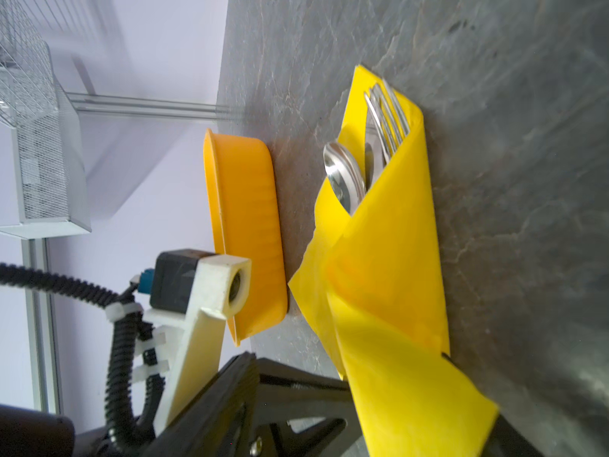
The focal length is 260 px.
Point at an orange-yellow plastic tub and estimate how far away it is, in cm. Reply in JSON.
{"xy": [238, 164], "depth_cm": 27.9}
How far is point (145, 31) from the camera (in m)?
0.481
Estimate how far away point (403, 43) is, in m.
0.119
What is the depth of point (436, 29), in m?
0.104
